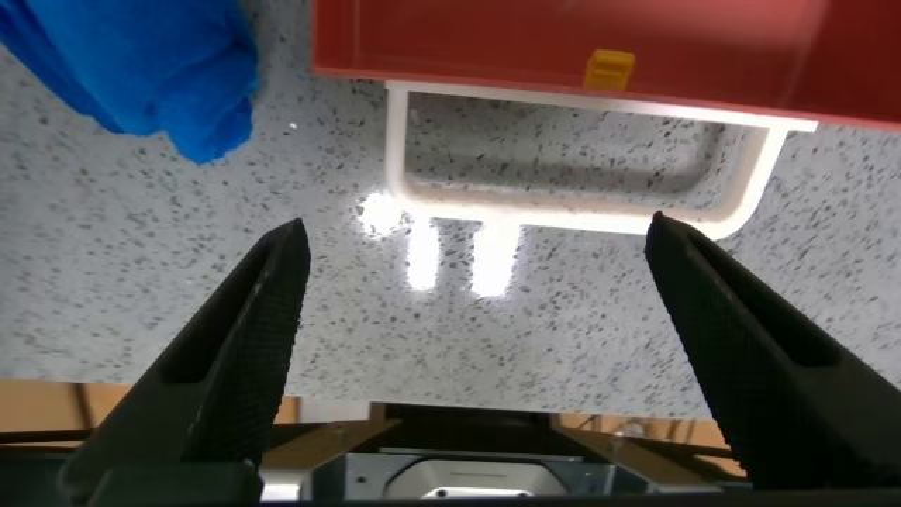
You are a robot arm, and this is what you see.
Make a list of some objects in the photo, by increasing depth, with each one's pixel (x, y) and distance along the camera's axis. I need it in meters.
1. blue cloth: [185, 69], 0.137 m
2. yellow block: [607, 69], 0.156 m

